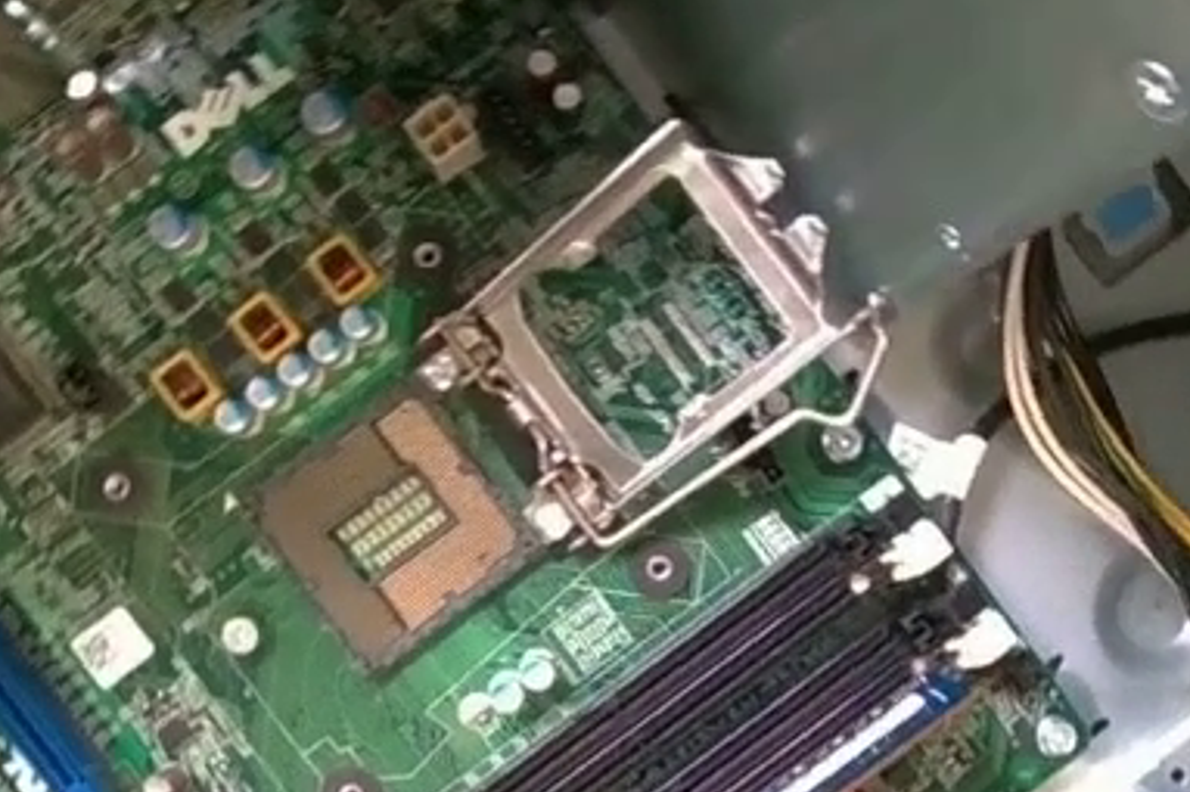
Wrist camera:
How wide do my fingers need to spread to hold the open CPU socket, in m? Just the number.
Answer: 0.041
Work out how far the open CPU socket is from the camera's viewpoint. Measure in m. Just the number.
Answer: 0.238
